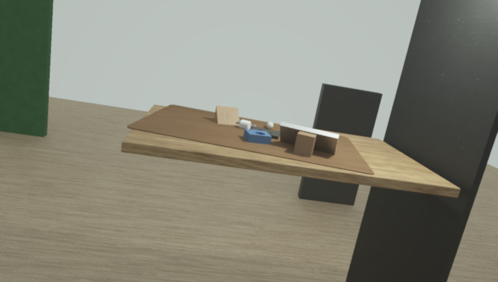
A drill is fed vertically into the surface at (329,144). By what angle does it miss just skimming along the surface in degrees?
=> 44°
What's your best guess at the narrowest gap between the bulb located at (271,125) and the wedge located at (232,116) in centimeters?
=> 9.2 centimeters
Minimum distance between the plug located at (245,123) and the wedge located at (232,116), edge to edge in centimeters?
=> 1.6 centimeters
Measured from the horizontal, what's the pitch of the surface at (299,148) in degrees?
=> 90°
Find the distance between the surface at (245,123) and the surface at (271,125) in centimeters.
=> 11.1 centimeters
